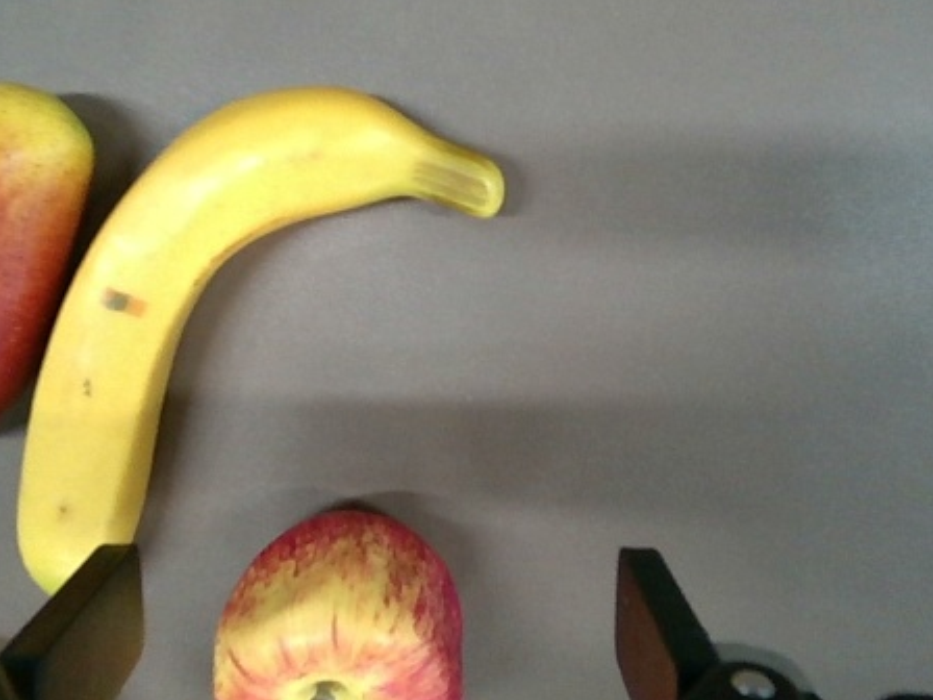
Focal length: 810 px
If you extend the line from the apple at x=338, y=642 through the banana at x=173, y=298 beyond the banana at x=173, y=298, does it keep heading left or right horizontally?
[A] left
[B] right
A
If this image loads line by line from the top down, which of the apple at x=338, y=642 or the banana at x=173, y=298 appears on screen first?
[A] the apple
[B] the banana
B
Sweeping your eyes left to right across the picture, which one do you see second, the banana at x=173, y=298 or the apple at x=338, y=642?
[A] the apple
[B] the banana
A
